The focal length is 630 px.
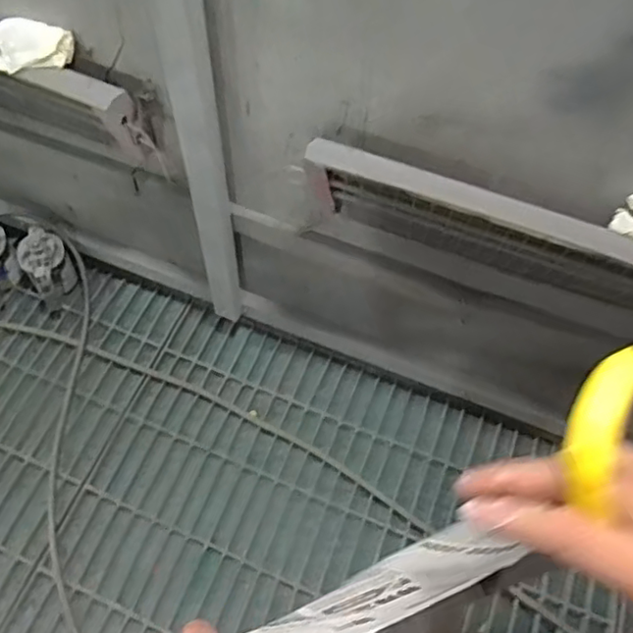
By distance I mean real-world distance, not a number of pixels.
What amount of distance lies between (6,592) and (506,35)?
1404mm

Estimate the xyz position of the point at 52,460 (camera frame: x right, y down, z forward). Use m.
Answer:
(-0.614, 0.335, 1.446)

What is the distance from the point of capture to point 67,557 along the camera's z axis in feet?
4.400

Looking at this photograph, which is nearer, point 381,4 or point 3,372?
point 381,4

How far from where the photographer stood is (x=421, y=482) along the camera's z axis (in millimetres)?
1452

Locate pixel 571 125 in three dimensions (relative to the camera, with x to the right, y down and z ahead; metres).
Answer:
(0.308, -0.232, 0.772)

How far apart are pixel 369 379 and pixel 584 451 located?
1.280m

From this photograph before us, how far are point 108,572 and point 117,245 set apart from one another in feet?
2.432

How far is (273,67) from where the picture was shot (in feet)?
2.861

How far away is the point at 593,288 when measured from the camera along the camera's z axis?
95.9 centimetres

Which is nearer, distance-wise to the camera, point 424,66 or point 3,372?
point 424,66

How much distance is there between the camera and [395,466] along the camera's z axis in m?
1.457

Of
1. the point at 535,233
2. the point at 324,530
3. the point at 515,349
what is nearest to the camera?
the point at 535,233

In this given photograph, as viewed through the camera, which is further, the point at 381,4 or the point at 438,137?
the point at 438,137

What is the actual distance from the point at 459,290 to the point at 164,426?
757 millimetres

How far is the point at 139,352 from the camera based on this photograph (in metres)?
1.557

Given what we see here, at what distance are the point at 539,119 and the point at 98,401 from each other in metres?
1.168

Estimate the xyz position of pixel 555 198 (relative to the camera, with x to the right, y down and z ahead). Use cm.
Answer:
(32.5, -16.0, 86.8)

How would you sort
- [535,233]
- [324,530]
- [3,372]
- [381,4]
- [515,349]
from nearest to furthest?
[381,4], [535,233], [515,349], [324,530], [3,372]

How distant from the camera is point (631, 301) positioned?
957 mm

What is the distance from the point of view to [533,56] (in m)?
0.704

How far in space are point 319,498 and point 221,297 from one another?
49.5 cm

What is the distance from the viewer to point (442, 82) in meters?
0.787
